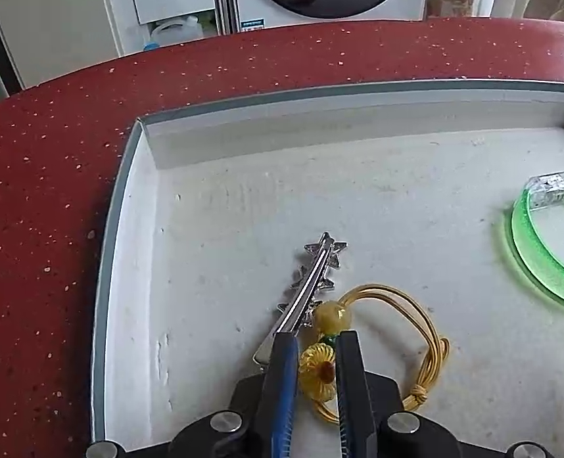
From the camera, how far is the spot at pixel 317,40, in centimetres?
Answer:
30.8 cm
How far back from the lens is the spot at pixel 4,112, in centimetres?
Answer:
29.4 cm
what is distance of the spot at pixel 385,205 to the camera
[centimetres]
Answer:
18.6 cm
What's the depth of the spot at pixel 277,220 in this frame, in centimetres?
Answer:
18.5 cm
